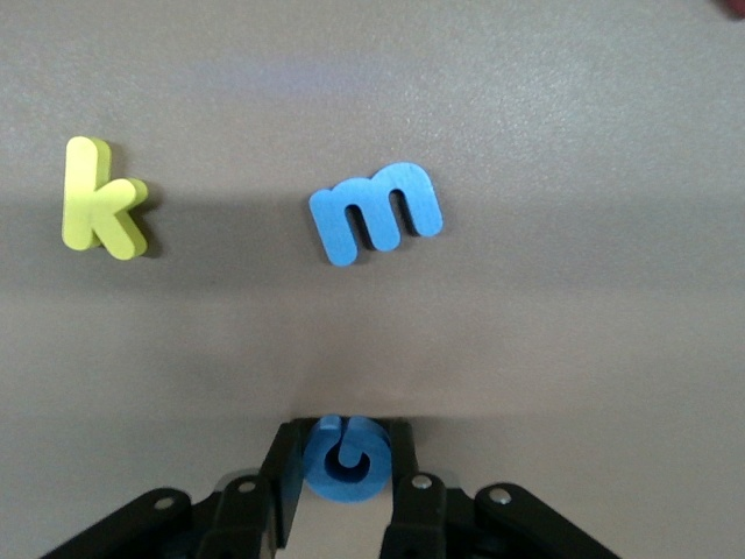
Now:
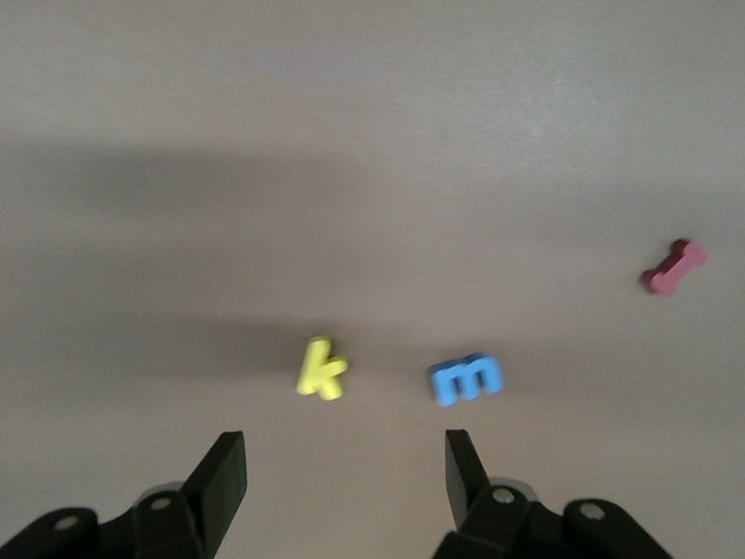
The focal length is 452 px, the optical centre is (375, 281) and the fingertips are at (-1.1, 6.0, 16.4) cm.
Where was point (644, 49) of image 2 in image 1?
out of view
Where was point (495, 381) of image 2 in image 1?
[428, 211]
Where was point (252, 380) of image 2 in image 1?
out of view
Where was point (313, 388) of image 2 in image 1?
[89, 235]
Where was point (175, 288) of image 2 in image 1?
out of view
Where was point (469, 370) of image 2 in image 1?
[377, 190]
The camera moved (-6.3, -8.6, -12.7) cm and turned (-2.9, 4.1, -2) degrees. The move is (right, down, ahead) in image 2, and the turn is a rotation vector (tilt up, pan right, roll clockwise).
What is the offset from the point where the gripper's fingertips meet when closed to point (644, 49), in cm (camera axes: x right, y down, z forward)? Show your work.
Same point in image 1: out of view, so can't triangulate
Estimated depth ≈ 22.2 cm
Right of the camera ≈ 13.4 cm
Down from the camera ≈ -11.5 cm
From the fingertips = (right, down, depth) - fingertips = (13.4, -11.5, 22.2) - (-1.1, 6.0, 16.4) = (14.5, -17.5, 5.8) cm
Between the fingers? no
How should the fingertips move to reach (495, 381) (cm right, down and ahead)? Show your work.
Same point in image 1: (428, 211)
Lens distortion: small
Corrected for the turn = (428, 211) rotated by (2.9, -4.1, 2) degrees = (399, 189)
Parallax in y = 189 - 381 = -192 px
Pixels from centre = 189 - 281 = -92 px
Depth = (focal length × move down - pixels from centre × move ahead) / parallax = (452 × (-8.6) - (-92) × (-12.7)) / (-192) = (-3887.2 - 1168.4) / (-192) = -5055.6 / (-192) = 26.3 cm
Right of the camera = (x - centre x) × depth / focal length = (495 - 375) × 26.3 / 452 = 7.0 cm
Down from the camera = (y - centre y) × depth / focal length = (381 - 281) × 26.3 / 452 = 5.8 cm
From the fingertips = (right, down, depth) - fingertips = (7.0, 5.8, 26.3) - (-1.1, 6.0, 16.4) = (8.1, -0.2, 9.9) cm
Between the fingers? no
